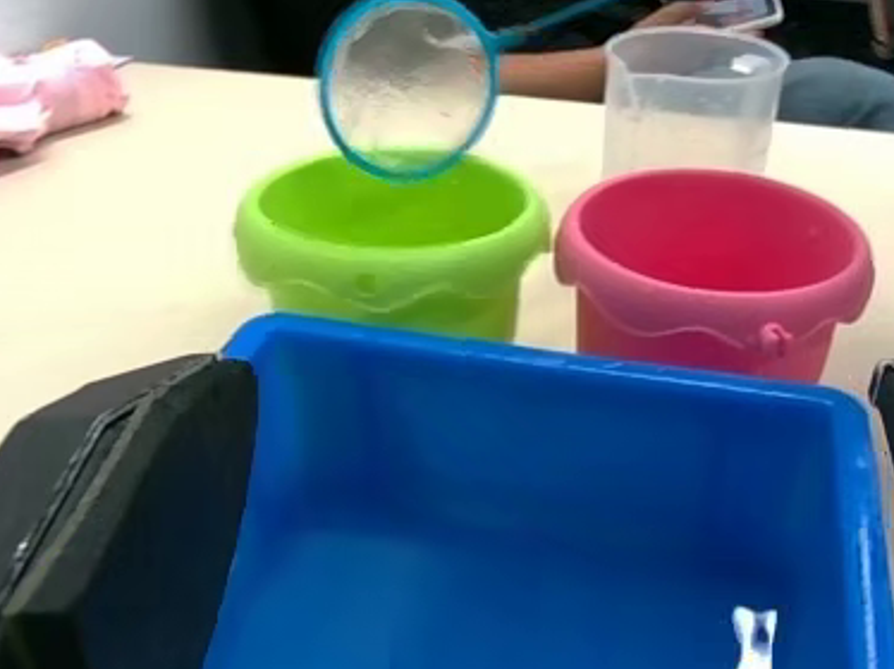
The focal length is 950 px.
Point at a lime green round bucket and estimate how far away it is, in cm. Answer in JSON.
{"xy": [429, 254], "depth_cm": 34.9}
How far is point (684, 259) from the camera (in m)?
0.410
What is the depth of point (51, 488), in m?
0.066
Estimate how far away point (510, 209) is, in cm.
39.7
